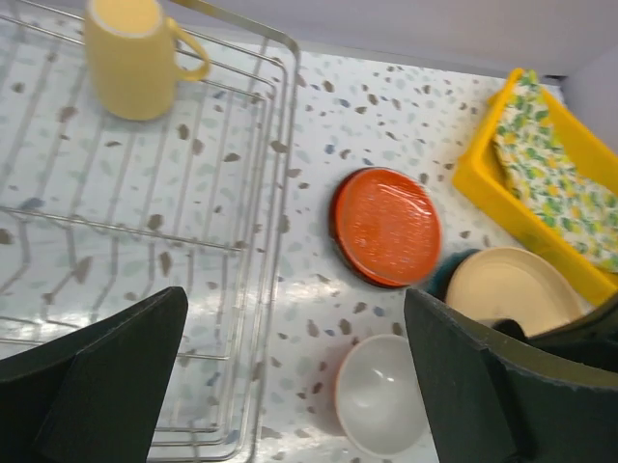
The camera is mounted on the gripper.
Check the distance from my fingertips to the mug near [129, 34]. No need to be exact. Close to 28 centimetres.
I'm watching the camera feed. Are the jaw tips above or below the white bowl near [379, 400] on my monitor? In the picture, the jaw tips are above the white bowl near [379, 400].
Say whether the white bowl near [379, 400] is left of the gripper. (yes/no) No
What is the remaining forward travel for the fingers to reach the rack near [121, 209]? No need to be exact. 19 centimetres forward.
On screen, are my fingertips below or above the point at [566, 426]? The fingertips appear above the point at [566, 426] in the shot.
